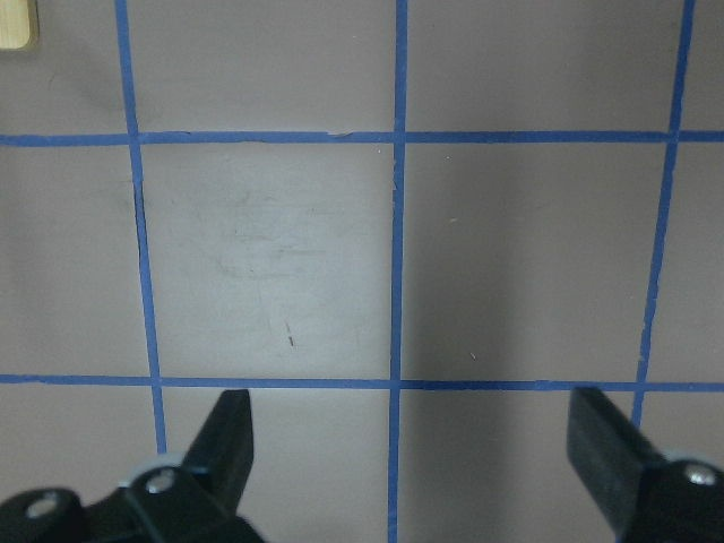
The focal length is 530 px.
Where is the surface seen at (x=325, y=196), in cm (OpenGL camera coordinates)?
(-4.2, 6.7, -48.1)

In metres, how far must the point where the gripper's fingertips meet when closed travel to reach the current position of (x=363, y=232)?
0.338

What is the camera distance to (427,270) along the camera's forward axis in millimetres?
495

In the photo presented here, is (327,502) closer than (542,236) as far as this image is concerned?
No

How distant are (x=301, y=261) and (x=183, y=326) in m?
0.133

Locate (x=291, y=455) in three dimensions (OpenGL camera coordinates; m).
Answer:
(-0.082, -0.191, -0.543)

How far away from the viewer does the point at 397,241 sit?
0.489m

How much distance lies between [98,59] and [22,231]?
17.7 cm

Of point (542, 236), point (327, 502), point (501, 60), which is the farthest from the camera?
point (327, 502)

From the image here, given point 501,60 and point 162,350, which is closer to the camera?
point 501,60

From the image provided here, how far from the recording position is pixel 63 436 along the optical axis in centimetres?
54.4

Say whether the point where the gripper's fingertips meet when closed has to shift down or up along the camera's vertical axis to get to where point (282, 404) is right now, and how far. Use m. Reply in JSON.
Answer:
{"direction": "down", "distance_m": 0.097}

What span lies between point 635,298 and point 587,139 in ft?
0.510

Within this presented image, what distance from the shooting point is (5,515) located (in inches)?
3.56

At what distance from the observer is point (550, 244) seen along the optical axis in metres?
0.486

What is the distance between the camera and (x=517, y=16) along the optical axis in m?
0.443

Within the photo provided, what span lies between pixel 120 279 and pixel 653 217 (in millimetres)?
498

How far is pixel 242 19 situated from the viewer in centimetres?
44.9

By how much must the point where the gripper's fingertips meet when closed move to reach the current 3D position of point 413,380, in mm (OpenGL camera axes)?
(30, -71, -361)

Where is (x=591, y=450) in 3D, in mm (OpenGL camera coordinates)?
(54, -44, -129)

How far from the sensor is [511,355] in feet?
1.679

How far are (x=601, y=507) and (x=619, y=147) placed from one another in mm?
412

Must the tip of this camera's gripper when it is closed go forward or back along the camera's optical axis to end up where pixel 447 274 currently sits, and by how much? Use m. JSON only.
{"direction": "forward", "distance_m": 0.336}

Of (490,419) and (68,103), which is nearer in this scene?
(68,103)

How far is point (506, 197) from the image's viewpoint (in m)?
0.477

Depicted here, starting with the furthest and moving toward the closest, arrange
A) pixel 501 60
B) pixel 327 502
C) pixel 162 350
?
pixel 327 502, pixel 162 350, pixel 501 60

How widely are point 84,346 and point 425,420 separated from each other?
0.346 metres
